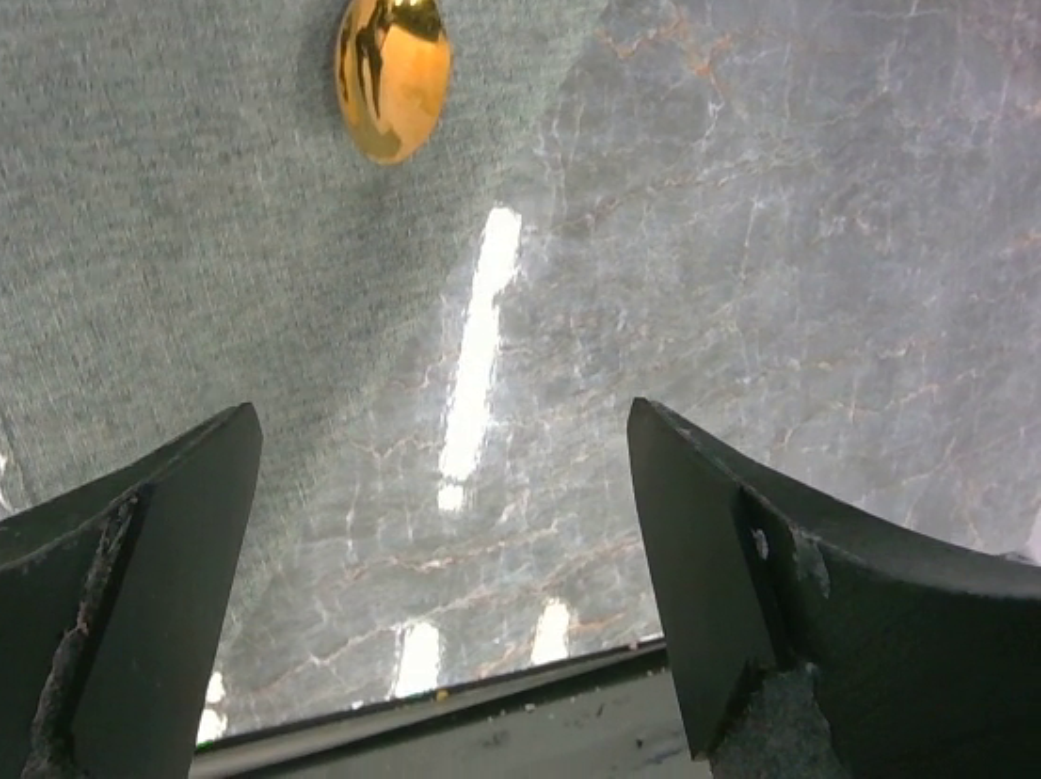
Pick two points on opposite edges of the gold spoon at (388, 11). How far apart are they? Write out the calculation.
Real span ≈ 2.9 cm
Endpoints: (348, 5), (441, 21)
Apparent span = √((441 − 348)² + (21 − 5)²) = 94 px
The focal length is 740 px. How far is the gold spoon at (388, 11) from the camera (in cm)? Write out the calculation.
Distance from the camera = focal length × real span / apparent span = 740 × 2.9 / 94 = 22.8 cm
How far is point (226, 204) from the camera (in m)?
0.23
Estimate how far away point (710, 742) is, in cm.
10.4
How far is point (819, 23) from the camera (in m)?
0.37
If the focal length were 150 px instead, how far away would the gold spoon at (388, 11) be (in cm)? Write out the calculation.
Distance from the camera = focal length × real span / apparent span = 150 × 2.9 / 94 = 4.6 cm
